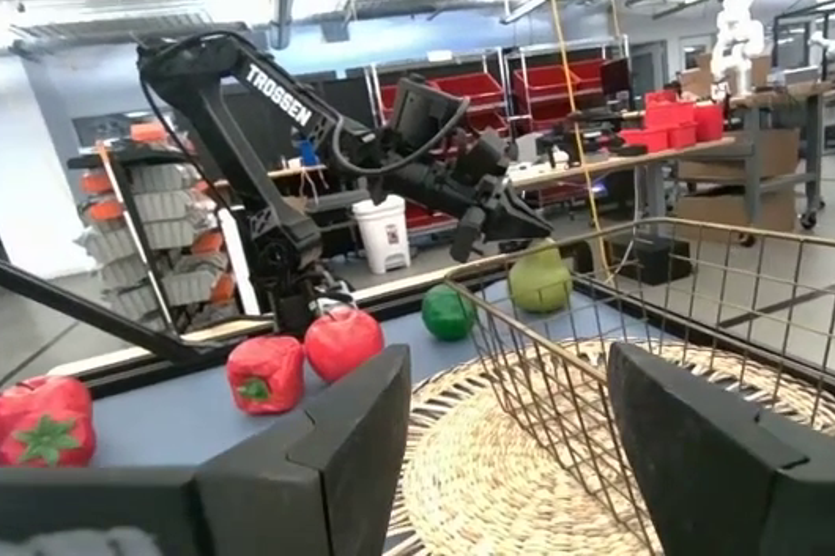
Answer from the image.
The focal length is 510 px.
(1) Suppose a camera move to centre the basket at (675,328) is too small. Which side of centre will the basket at (675,328) still be on, left or right?
Solution: right
(2) To approach the red round fruit at (342,341) from the side away from the pear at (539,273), do I come in from the right or left, in the camera view?
Solution: left
(3) After a 90-degree clockwise rotation of the image, is the red round fruit at (342,341) positioned above or below the pear?
Solution: above
(4) If the robot turns its camera a little to the right, does the basket at (675,328) move toward the middle of the view?
Solution: yes
